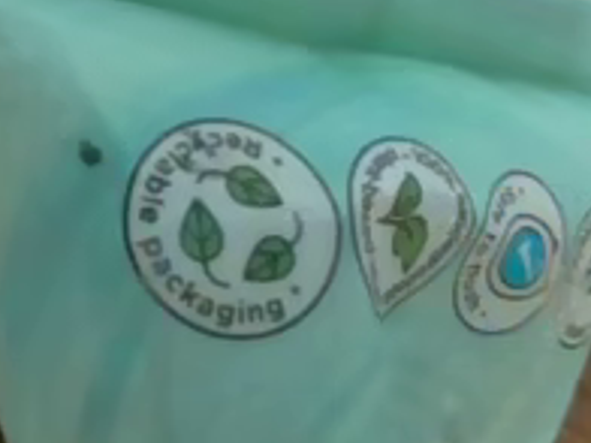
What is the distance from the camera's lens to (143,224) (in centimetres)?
8.1

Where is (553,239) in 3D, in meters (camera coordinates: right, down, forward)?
(0.029, 0.002, 0.112)

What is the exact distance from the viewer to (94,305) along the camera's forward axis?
0.08 metres

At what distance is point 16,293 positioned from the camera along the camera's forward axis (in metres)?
0.08

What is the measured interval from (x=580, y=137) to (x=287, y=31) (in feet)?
0.13

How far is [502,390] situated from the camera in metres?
0.11

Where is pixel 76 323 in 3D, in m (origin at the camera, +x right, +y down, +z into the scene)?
(-0.018, 0.009, 0.080)

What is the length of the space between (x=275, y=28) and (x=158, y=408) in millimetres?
42

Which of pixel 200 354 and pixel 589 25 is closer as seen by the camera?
pixel 200 354

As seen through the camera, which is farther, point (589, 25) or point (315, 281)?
point (589, 25)

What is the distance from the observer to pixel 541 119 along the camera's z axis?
0.376 ft

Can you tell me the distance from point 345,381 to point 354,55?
0.04 meters

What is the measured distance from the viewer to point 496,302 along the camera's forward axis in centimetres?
10.7

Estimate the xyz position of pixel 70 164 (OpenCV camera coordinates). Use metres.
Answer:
(-0.019, -0.005, 0.081)

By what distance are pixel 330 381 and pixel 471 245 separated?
26mm

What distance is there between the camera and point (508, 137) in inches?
4.28

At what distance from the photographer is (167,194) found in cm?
8.2

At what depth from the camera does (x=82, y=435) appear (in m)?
0.08

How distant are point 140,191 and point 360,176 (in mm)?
22
